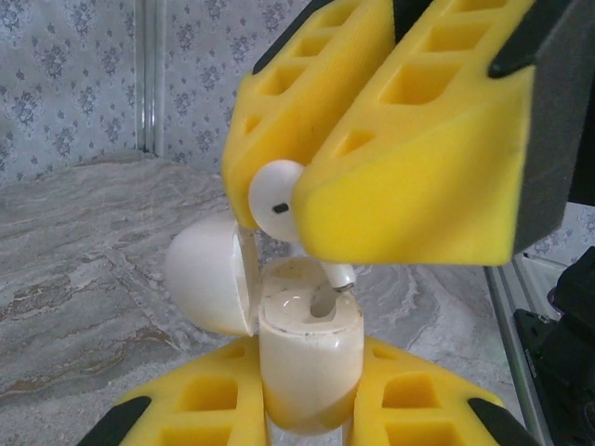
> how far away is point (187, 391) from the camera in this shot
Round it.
7 centimetres
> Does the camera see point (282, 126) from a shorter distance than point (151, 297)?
yes
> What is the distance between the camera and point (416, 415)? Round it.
6 centimetres
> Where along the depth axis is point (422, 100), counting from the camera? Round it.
6 centimetres
